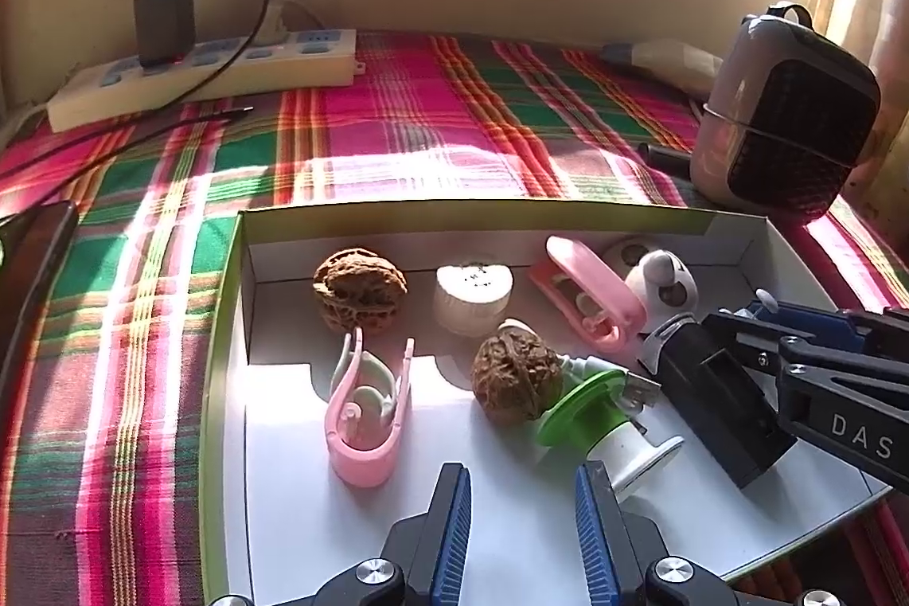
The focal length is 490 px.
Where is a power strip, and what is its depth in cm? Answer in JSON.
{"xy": [312, 56], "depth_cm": 27.1}
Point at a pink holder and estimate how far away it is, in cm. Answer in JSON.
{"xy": [617, 322], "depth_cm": 17.5}
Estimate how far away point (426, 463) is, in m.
0.143
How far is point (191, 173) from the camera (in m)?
0.206
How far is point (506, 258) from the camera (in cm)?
19.6
